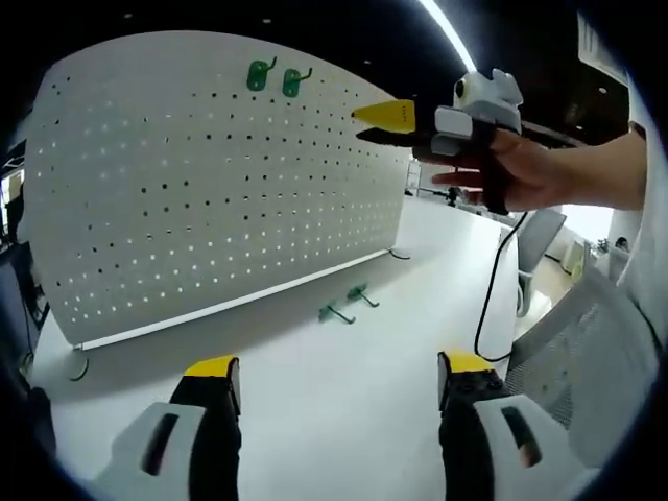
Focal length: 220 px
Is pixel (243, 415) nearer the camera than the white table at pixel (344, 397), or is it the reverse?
pixel (243, 415)

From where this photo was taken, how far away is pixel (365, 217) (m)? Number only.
0.447

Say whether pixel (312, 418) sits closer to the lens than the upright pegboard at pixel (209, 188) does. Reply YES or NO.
YES

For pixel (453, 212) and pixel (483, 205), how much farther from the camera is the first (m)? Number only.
1.227

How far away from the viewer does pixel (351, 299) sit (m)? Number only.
0.355

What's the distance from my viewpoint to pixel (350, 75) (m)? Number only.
0.280

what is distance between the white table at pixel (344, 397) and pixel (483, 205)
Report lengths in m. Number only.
0.264

